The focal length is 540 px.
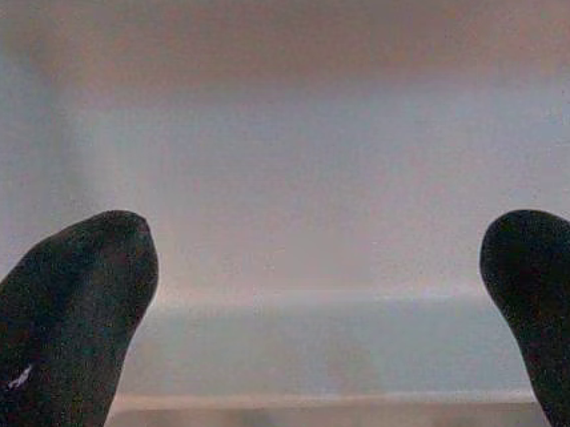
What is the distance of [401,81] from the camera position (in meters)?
0.214

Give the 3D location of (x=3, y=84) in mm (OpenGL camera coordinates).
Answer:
(-100, 46, -192)

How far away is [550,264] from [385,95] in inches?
5.68

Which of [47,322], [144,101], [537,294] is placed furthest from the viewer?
[144,101]

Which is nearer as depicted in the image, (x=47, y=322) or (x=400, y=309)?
(x=47, y=322)

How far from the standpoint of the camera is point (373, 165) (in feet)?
0.774

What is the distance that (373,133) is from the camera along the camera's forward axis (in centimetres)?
22.7

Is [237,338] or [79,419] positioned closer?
[79,419]

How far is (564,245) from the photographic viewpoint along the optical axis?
8.5 centimetres

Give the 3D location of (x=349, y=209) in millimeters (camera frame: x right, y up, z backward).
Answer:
(29, 2, -248)

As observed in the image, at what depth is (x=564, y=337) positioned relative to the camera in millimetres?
80

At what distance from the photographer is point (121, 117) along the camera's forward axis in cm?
22.5

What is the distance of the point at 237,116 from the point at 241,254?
0.072 m

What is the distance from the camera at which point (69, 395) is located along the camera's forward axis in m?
0.069

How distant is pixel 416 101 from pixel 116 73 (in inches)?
4.73

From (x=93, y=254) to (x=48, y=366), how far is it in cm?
2.0

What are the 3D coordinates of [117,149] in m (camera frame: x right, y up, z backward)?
(-0.072, 0.027, -0.234)

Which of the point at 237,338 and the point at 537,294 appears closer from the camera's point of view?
the point at 537,294

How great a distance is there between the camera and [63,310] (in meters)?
0.068

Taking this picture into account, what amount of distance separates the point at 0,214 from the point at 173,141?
72 mm

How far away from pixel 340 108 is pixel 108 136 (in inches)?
3.88

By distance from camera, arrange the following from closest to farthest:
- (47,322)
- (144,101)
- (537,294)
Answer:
(47,322), (537,294), (144,101)

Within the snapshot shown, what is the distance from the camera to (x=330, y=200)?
245 mm
